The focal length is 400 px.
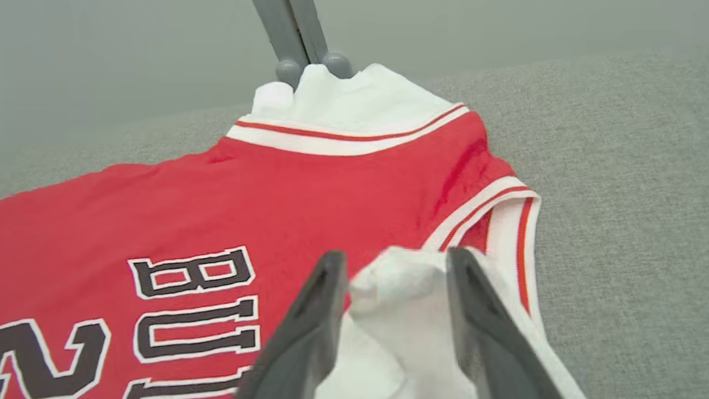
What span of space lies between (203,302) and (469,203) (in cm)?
14.1

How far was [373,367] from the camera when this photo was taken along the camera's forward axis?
0.462 ft

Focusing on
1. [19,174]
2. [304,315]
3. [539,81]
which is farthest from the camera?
[19,174]

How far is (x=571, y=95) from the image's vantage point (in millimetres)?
258

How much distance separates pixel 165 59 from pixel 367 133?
484 mm

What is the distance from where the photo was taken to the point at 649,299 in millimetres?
160

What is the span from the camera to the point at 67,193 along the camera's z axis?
287 mm

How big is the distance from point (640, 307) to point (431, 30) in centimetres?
47.1

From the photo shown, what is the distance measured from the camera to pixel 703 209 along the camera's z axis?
18.2 centimetres

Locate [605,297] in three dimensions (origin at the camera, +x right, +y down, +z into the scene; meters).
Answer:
(0.109, 0.042, 0.164)

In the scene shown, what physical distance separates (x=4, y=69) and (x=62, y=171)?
50.0cm

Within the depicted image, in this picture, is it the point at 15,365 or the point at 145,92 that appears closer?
the point at 15,365

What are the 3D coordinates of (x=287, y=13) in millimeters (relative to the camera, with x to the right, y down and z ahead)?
(-87, -244, 553)

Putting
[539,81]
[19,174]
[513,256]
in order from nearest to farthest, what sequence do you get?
[513,256]
[539,81]
[19,174]

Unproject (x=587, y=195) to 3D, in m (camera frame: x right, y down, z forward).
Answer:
(0.120, -0.002, 0.200)

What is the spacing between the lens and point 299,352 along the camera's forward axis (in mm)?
76

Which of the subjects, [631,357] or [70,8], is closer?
[631,357]

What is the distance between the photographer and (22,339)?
8.25 inches

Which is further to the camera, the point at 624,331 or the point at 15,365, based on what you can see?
the point at 15,365

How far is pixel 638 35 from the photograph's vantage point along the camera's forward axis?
517 millimetres

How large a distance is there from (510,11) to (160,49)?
48.1cm

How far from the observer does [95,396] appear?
18.0 cm

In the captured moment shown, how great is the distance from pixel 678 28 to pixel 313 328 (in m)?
0.655
